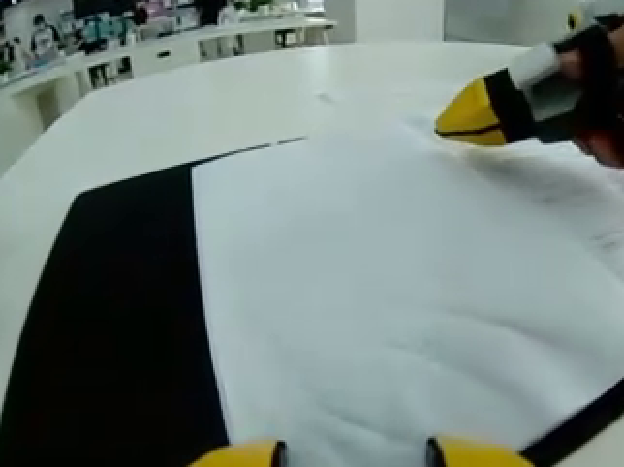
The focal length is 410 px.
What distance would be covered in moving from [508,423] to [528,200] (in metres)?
0.15

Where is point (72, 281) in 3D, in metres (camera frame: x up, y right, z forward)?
(-0.026, -0.144, 0.213)

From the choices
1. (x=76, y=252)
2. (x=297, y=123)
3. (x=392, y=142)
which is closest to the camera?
(x=76, y=252)

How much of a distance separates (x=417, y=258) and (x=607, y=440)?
12.1 cm

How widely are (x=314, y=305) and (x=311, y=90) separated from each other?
0.43 m

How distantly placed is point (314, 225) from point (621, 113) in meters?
0.20

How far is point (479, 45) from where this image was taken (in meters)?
1.02

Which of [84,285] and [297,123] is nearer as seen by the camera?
[84,285]

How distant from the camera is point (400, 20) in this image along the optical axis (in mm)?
2633

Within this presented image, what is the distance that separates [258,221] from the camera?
0.795 feet

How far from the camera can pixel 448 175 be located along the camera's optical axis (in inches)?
10.23

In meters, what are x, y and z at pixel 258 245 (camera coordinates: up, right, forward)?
(-0.006, -0.029, 0.222)

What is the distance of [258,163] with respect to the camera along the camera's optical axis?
12.50 inches

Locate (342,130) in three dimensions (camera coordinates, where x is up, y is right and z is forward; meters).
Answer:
(0.093, 0.026, 0.360)

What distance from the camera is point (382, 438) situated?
118 millimetres

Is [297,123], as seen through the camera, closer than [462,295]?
No

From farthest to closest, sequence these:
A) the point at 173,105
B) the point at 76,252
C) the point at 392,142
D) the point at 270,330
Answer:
the point at 173,105 > the point at 392,142 > the point at 76,252 > the point at 270,330

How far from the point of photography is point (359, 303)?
173 mm

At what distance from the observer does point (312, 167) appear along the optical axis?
0.30 meters

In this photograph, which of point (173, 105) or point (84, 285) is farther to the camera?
point (173, 105)

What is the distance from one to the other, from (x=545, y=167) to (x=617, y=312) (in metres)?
0.15

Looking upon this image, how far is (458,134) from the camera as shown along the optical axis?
10.22 inches

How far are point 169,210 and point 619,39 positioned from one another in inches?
12.12
